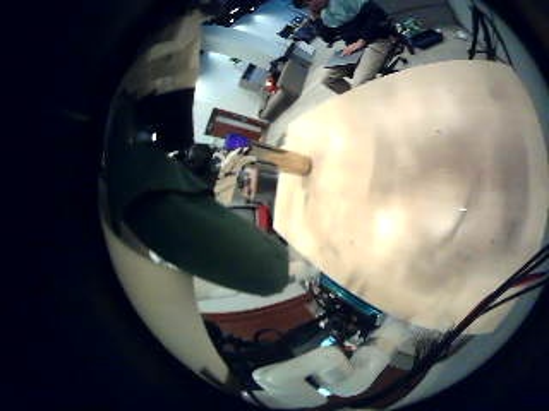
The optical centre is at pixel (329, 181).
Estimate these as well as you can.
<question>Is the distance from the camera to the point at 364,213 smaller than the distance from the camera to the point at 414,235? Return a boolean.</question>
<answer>False</answer>
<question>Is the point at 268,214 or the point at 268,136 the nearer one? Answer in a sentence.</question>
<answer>Of the two, the point at 268,214 and the point at 268,136, the one nearest the camera is the point at 268,214.</answer>
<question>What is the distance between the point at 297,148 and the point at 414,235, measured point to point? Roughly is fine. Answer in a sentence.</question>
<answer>The distance of the point at 297,148 from the point at 414,235 is about 27 inches.</answer>
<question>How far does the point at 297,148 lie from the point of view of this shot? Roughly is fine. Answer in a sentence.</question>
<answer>In this image, the depth of the point at 297,148 is roughly 28 inches.</answer>
